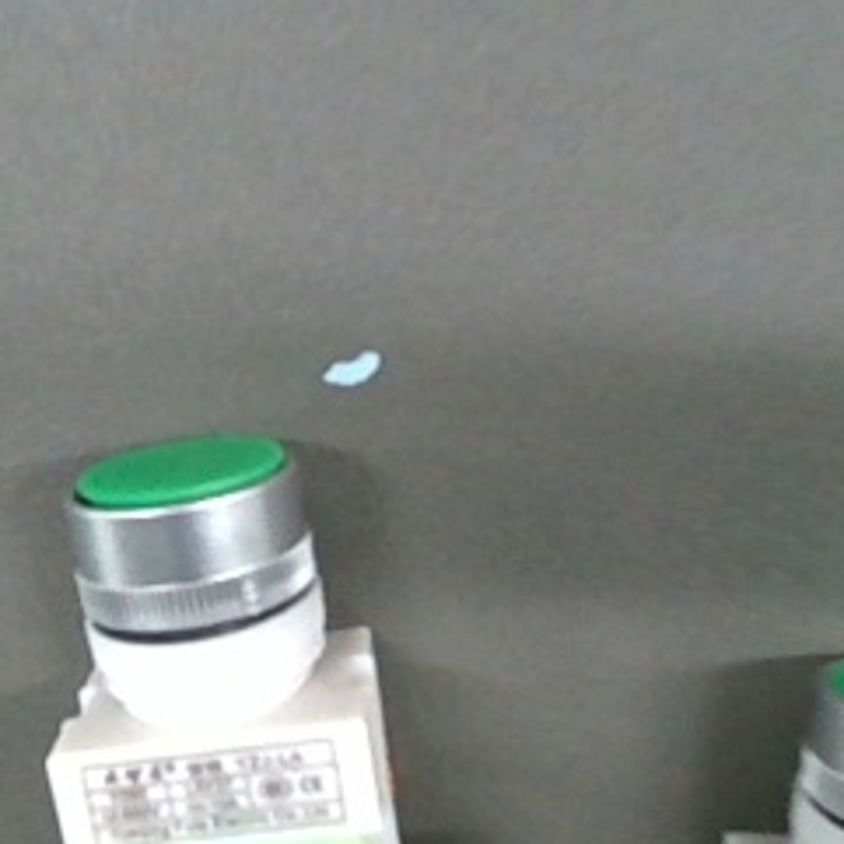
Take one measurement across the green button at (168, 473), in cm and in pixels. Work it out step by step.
Actual size ≈ 2.5 cm
Edges: (74, 487), (286, 457)
Size in pixels = √((286 − 74)² + (487 − 457)²) = 214 px
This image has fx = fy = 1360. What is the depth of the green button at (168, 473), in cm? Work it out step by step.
Depth = focal length × actual size / size in pixels = 1360 × 2.5 / 214 = 15.9 cm
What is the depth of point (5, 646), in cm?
18.0
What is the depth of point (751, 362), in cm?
16.7
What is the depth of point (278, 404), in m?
0.170
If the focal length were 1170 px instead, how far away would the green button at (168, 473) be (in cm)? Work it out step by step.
Depth = focal length × actual size / size in pixels = 1170 × 2.5 / 214 = 13.7 cm
